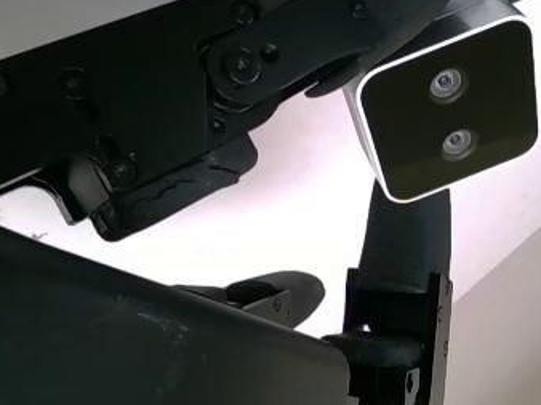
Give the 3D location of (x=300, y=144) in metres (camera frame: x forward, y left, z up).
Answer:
(0.304, -0.014, 0.028)

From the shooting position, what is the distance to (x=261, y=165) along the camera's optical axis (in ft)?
0.976

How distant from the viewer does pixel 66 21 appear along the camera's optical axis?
0.614ft

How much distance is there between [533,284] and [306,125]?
0.504 m

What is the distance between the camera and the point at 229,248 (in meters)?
0.333

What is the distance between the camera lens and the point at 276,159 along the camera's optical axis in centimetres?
30.1

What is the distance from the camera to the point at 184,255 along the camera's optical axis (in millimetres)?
312

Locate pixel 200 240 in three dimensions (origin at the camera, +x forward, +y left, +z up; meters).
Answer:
(0.312, 0.034, -0.019)

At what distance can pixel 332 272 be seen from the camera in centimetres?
43.1

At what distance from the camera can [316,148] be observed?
315mm

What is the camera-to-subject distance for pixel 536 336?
69.0cm

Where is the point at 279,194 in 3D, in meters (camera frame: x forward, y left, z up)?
(0.326, -0.005, 0.004)

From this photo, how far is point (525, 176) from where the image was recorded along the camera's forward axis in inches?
21.60

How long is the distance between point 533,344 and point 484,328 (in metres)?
0.058

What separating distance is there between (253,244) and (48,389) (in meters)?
0.286
